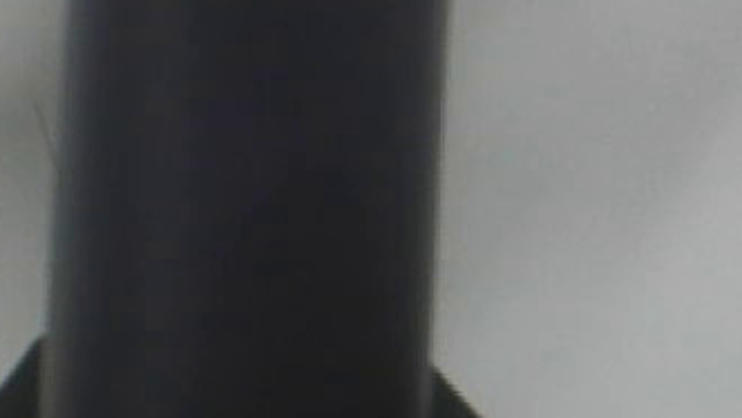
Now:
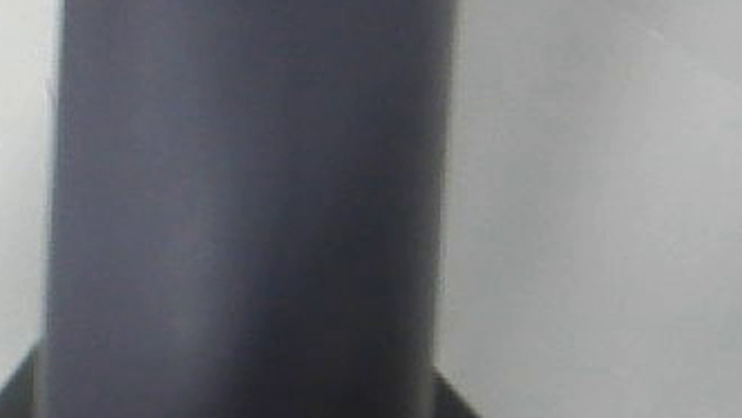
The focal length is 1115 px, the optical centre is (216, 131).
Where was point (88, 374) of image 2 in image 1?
moved
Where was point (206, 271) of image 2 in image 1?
moved
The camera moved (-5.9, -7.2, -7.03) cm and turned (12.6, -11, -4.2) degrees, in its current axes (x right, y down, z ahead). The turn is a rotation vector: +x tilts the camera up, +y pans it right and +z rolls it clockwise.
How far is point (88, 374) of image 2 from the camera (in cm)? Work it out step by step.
Match in image 1: it moved, so can't triangulate
Depth ≈ 8.4 cm
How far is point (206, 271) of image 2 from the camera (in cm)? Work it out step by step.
Match in image 1: it moved, so can't triangulate
Depth ≈ 8.0 cm
